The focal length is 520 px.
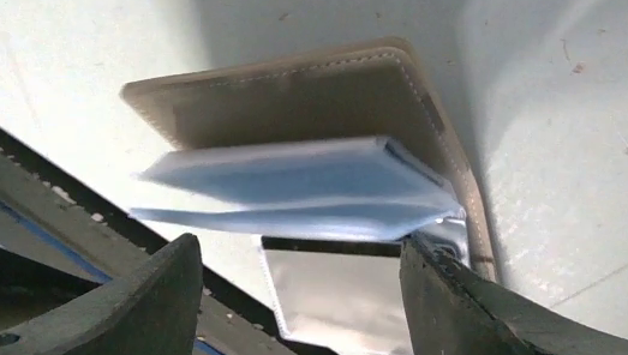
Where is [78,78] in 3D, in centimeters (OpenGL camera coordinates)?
(-10.7, 4.5, -23.1)

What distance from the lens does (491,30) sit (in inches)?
5.56

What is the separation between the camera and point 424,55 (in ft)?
0.505

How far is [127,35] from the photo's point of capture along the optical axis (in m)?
0.202

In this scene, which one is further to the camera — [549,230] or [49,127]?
[49,127]

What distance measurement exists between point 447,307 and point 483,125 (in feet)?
0.250

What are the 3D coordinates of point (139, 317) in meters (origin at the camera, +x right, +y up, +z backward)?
(-0.031, -0.025, -0.091)

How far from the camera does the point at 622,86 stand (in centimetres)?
13.6

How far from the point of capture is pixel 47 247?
347mm

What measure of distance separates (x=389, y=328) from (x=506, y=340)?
14.6cm

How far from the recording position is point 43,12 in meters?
0.215

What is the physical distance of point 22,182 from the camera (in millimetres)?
313

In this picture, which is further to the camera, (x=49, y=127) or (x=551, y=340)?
(x=49, y=127)

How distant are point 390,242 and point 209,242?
0.361ft

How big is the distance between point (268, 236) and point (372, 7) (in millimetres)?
107

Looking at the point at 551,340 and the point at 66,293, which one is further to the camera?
the point at 66,293

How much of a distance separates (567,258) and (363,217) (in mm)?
71

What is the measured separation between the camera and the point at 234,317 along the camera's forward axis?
0.297 m

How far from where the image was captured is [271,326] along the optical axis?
0.289 metres

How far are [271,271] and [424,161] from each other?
0.333 ft

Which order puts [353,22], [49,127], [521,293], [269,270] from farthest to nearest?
[49,127]
[269,270]
[521,293]
[353,22]

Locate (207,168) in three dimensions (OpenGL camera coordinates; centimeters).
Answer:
(-3.5, 0.3, -17.0)

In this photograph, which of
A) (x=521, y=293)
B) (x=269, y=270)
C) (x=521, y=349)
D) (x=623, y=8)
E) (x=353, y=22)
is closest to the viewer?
(x=521, y=349)
